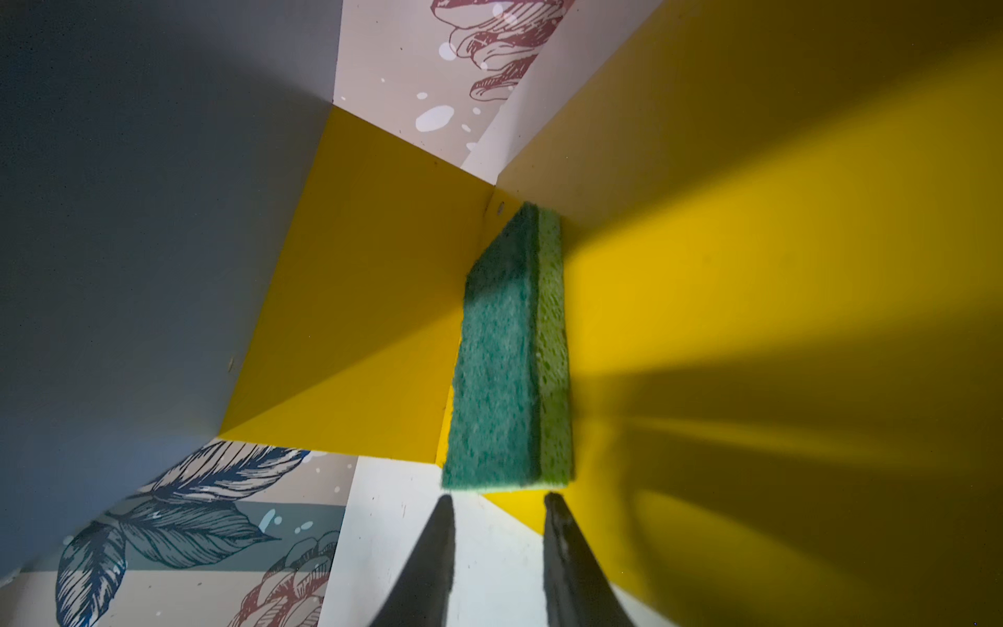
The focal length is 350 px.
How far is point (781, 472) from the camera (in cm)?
7.0
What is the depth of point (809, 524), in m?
0.065
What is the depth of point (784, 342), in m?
0.075
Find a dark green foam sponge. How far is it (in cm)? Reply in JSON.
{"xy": [510, 429], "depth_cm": 13.1}
